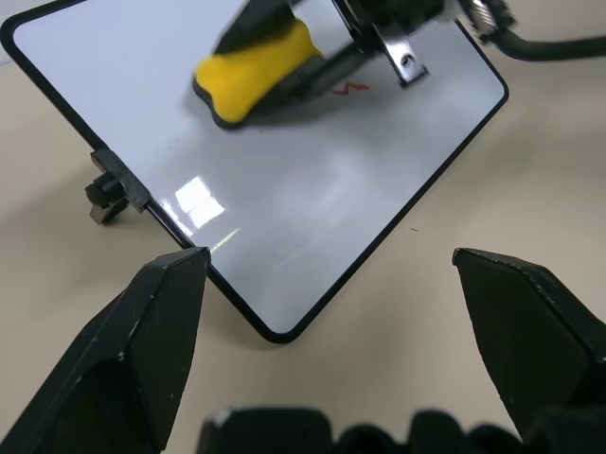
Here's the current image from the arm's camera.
Prompt: Which has the lower depth value, the spot at <71, 346> or the spot at <263, 206>? Answer in a sentence.
Response: The spot at <71, 346> is closest.

Prompt: Depth reading at the spot at <190, 138>? Tell me briefly.
Response: Somewhere near 7.3 inches.

Prompt: How far is the spot at <263, 206> away from the spot at <190, 138>? Tell me briefly.
Response: 1.9 inches

Prompt: Can you tell me whether the spot at <274, 265> or the spot at <574, 370> is closer to the camera? Tell me briefly.
Response: The spot at <574, 370>.

Prompt: What's the 3D distance the spot at <239, 231> to the spot at <431, 209>? Tell me briefly.
Response: Around 4.9 inches.

